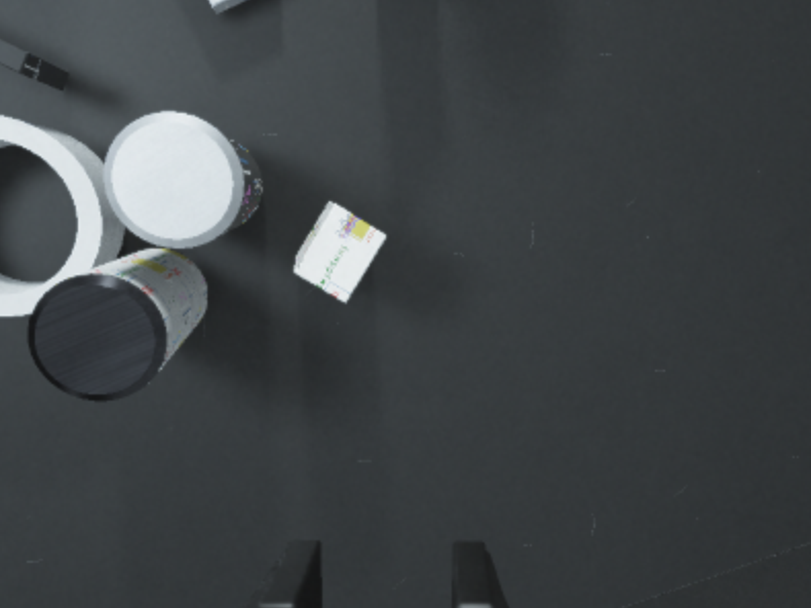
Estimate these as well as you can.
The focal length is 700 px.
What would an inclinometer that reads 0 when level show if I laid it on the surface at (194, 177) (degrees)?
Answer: Approximately 0°.
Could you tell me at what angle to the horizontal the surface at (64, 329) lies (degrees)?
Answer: Approximately 0°.
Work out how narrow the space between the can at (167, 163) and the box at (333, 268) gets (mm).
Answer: Approximately 33 mm.
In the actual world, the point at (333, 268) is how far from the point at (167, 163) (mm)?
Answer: Approximately 91 mm.
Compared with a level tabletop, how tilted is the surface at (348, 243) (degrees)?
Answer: Approximately 0°.
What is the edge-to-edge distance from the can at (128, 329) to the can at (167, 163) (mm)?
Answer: Approximately 18 mm.
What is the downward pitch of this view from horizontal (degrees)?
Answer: Approximately 78°.
